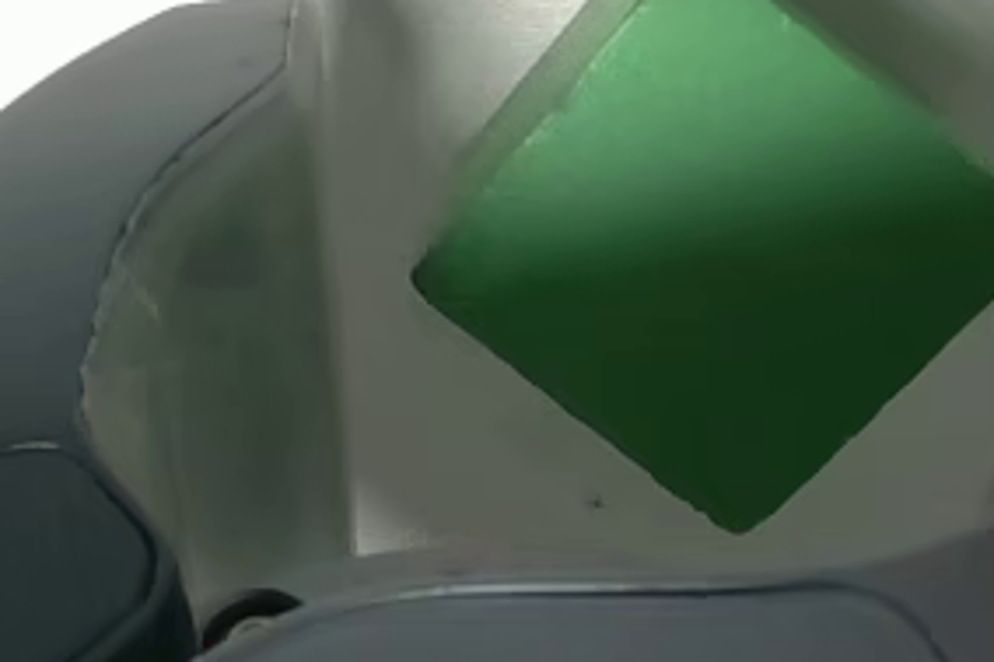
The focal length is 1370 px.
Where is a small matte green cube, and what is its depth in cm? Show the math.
Position in the image: (729, 239)
Endpoints: (546, 105), (902, 384)
Span in pixels = √((902 - 546)² + (384 - 105)²) = 452 px
Physical span ≈ 4.1 cm
Distance = focal length · physical span / span in pixels = 1370 · 4.1 / 452 = 12.4 cm
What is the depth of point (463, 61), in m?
0.161
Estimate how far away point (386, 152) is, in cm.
16.5
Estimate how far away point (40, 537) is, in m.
0.070
